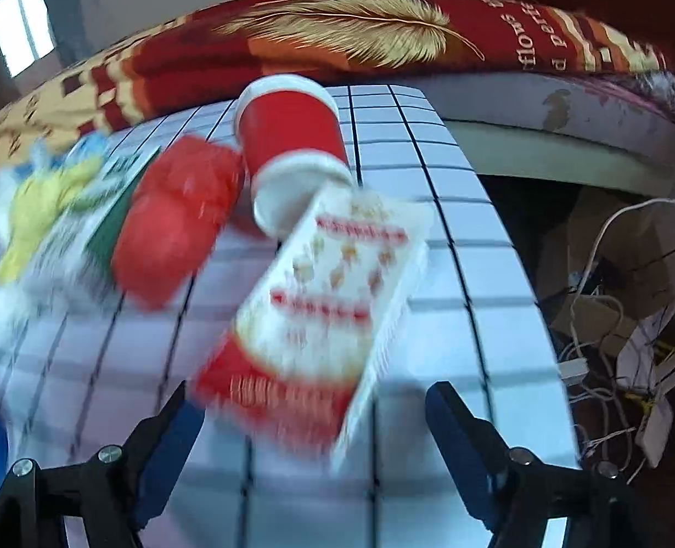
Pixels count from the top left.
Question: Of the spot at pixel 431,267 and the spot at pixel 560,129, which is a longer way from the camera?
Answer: The spot at pixel 560,129

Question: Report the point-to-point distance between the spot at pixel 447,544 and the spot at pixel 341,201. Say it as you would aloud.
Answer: Fourteen centimetres

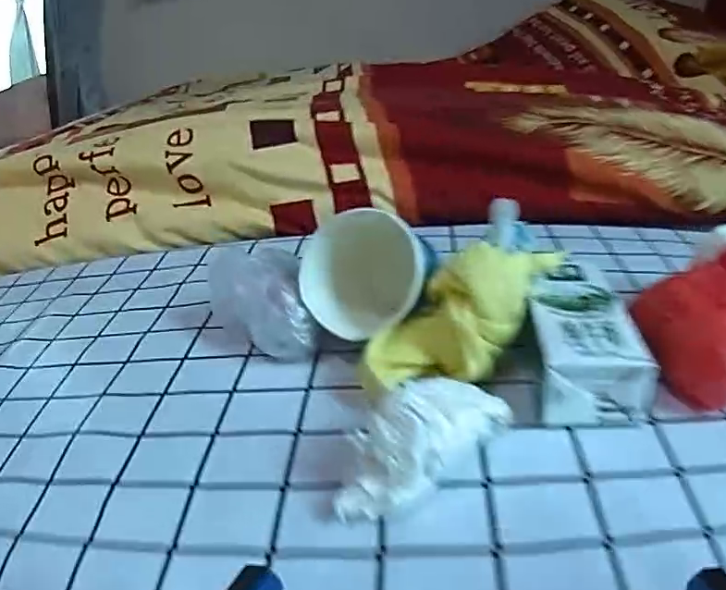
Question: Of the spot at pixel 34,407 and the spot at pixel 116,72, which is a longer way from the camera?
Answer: The spot at pixel 116,72

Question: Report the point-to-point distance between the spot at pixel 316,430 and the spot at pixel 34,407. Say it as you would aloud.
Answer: Twenty centimetres

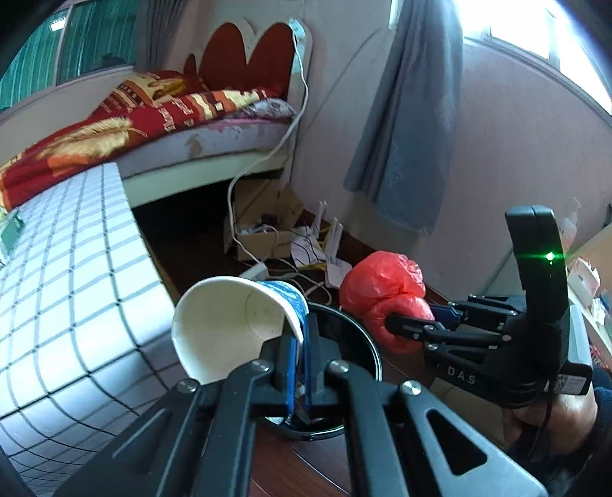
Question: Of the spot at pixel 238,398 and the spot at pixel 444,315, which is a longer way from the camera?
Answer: The spot at pixel 444,315

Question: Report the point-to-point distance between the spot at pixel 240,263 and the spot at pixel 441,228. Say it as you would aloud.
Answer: Seventy-one centimetres

